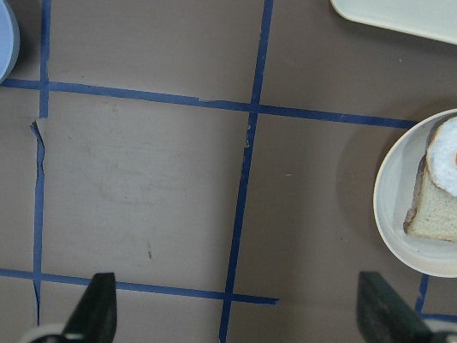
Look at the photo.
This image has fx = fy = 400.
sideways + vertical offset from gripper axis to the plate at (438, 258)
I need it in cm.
right: 27.1, then down: 11.8
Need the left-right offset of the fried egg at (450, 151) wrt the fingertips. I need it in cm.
right: 25.9
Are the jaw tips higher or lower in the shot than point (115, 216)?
lower
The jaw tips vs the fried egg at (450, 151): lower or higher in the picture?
lower
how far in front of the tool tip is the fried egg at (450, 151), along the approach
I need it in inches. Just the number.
10.8
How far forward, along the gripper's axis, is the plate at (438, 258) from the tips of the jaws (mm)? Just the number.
303
